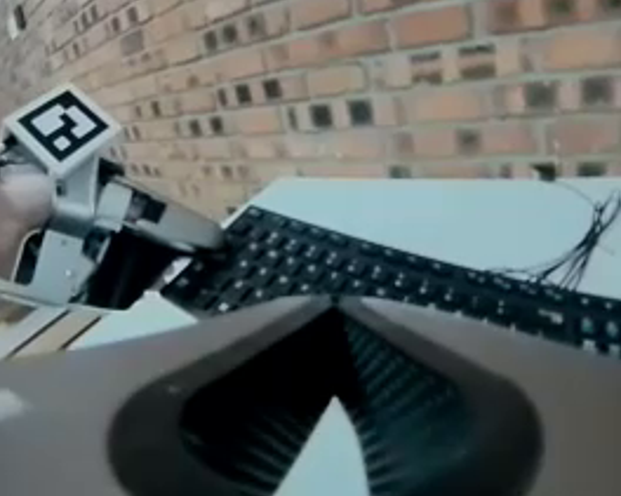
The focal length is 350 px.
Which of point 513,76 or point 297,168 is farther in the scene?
point 297,168

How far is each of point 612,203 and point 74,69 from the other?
141.0 centimetres

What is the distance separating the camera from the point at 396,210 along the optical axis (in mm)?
513

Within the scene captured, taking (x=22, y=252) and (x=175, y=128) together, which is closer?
(x=22, y=252)

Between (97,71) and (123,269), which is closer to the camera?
(123,269)

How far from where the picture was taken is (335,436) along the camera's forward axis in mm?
312

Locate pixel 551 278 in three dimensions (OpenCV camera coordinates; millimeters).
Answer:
(239, 44, 326)

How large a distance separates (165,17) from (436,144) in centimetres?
61.5

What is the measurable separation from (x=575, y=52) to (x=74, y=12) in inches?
48.52

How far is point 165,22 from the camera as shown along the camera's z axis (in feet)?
2.06

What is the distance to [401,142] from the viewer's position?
1.740 ft

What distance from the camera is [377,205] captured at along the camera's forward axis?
0.54 meters

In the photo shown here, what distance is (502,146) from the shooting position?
452 mm

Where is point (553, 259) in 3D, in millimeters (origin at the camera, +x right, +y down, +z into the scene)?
(256, 27, 342)

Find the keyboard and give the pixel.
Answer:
[471,292]

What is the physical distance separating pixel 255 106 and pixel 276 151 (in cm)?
9.8

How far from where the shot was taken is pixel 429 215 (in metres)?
0.48

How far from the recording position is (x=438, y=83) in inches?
17.29
